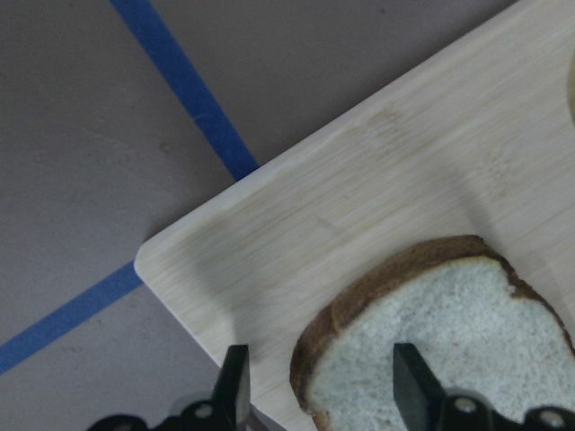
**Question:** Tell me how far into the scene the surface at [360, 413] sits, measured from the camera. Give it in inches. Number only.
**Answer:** 6.2

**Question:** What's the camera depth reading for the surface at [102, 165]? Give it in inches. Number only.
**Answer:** 5.5

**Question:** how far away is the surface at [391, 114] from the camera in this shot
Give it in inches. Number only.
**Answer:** 5.3

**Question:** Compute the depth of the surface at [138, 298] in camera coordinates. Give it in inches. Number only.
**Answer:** 6.2

